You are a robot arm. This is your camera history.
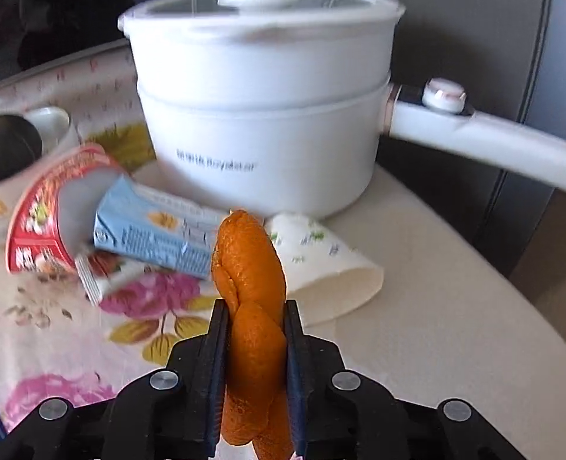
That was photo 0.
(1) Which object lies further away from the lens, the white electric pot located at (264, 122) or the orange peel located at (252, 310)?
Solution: white electric pot
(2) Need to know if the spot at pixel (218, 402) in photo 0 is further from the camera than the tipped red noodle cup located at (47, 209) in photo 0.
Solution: no
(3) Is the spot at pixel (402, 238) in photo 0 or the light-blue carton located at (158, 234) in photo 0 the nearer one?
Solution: light-blue carton located at (158, 234) in photo 0
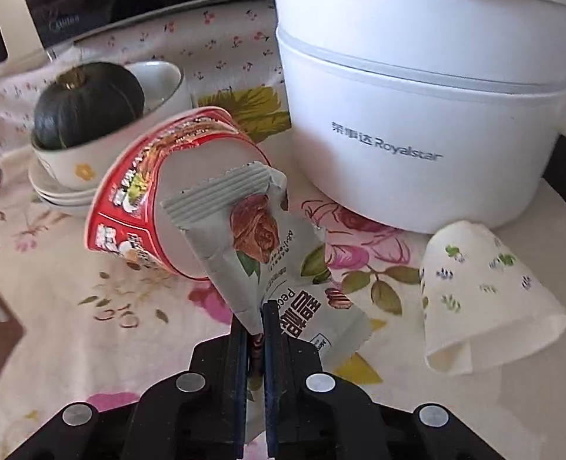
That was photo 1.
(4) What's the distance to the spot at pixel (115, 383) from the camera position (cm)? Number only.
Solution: 18.7
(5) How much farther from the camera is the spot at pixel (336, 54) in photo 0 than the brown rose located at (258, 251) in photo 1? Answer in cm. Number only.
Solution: 9.1
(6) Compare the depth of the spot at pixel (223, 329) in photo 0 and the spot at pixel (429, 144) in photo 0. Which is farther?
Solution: spot at pixel (429, 144) in photo 0
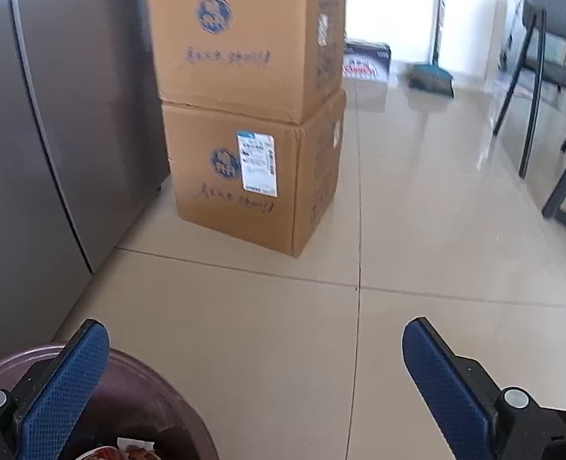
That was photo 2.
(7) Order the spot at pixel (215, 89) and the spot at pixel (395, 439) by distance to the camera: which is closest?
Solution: spot at pixel (395, 439)
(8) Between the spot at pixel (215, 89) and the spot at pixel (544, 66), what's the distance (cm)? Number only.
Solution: 131.3
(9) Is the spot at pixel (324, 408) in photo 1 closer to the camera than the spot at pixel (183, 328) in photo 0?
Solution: yes
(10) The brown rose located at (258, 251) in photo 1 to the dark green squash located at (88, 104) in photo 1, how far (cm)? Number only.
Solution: 22.0
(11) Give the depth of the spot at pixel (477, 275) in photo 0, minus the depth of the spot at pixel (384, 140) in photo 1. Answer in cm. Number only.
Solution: 8.4
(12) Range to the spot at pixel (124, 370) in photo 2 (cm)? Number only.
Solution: 27.4
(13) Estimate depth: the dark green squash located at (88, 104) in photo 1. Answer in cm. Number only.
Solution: 24.4
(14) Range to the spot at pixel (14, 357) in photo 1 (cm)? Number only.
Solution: 20.0
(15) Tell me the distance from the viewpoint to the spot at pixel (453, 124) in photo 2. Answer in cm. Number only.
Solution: 147.5
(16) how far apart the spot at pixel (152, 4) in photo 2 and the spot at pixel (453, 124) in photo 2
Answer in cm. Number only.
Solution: 136.8
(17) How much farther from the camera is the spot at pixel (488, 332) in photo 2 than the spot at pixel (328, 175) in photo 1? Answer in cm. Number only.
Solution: 39.6
